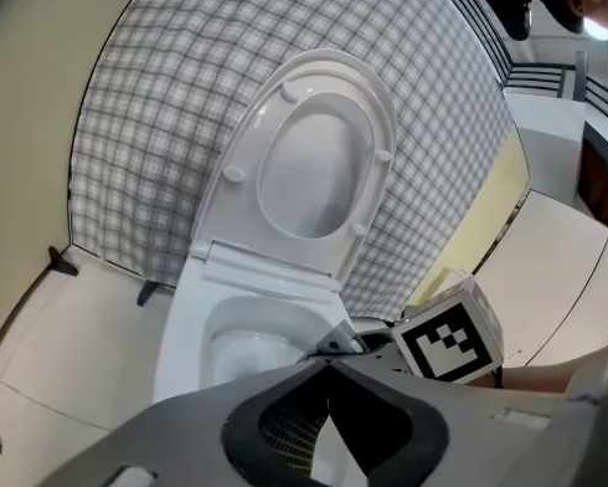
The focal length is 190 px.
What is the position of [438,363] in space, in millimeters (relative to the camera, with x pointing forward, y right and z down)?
(98, 95, 84)

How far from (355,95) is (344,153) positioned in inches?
5.38

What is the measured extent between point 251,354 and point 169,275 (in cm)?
51.9

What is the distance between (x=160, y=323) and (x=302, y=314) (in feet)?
1.935

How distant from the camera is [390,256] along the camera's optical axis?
920 millimetres

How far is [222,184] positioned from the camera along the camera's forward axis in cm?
33.3

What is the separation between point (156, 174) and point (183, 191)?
0.353 feet

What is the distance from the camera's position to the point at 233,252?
37.9 cm

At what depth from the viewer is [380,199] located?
1.435 ft

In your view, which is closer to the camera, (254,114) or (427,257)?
(254,114)

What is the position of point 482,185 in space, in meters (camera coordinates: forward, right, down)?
(0.879, 1.105, -0.395)

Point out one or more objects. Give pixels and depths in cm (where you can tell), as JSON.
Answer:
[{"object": "checked wall", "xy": [142, 102]}, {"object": "white toilet", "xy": [185, 341], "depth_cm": 20.5}, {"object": "bare forearm", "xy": [565, 377]}]

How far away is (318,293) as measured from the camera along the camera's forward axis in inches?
16.93

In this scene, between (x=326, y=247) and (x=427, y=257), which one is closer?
(x=326, y=247)

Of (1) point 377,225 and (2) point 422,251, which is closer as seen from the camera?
(1) point 377,225

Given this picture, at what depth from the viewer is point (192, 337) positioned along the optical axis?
0.216 m

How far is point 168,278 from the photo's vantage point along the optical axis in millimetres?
673

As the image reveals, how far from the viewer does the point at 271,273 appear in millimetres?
398
